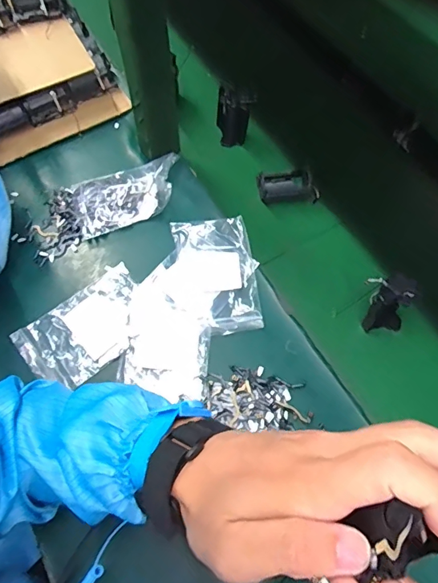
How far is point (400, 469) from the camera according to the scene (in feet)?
0.595

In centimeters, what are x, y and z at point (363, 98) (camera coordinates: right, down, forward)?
(21.8, -29.2, 67.4)

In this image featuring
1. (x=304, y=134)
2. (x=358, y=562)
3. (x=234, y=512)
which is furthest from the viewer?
(x=304, y=134)

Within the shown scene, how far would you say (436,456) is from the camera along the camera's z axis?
211 mm

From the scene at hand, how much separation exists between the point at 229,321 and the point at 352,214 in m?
0.359

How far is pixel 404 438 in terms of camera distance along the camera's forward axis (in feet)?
0.708

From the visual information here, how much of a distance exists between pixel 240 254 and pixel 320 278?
0.104m

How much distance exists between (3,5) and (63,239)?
0.388 metres

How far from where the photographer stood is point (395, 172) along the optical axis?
0.714m

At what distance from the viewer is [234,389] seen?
1.558 feet

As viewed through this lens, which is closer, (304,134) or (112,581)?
(112,581)

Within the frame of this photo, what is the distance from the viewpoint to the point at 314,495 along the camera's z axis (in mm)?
196

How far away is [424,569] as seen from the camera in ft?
1.447

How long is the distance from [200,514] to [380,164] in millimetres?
641

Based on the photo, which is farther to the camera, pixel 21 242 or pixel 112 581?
pixel 21 242

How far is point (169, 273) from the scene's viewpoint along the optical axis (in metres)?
0.546

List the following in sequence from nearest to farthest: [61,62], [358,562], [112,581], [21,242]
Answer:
1. [358,562]
2. [112,581]
3. [21,242]
4. [61,62]

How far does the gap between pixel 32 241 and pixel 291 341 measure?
0.350m

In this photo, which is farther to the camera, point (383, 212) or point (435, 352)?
point (383, 212)

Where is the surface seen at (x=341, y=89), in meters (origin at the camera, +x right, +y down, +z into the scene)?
(0.183, -0.302, 0.664)

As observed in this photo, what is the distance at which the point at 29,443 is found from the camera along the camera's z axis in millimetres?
336

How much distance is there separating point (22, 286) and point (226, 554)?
44.8 centimetres

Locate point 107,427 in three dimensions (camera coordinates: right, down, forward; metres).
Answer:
(-0.073, 0.090, 0.294)
